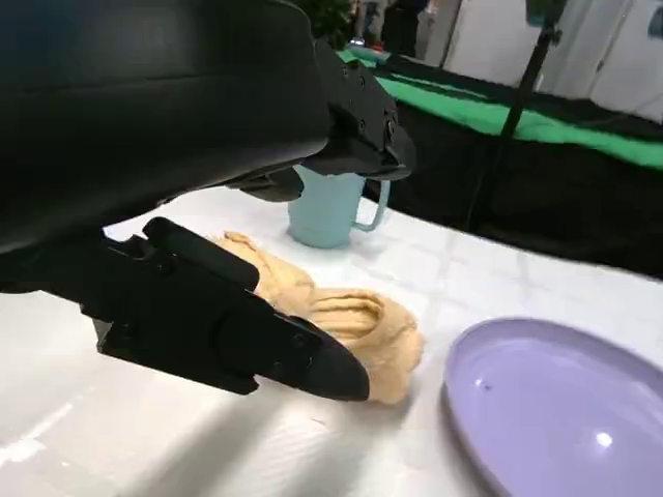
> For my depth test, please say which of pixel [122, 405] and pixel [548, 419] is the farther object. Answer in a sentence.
Pixel [548, 419], it's more distant.
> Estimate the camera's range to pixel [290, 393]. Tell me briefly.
Somewhere near 260 millimetres.
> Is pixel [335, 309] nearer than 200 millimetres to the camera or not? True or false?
False.
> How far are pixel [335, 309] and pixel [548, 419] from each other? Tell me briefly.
About 163 millimetres.
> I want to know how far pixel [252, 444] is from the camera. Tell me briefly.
About 224 millimetres.
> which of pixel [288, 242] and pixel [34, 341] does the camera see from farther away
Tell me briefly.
Pixel [288, 242].
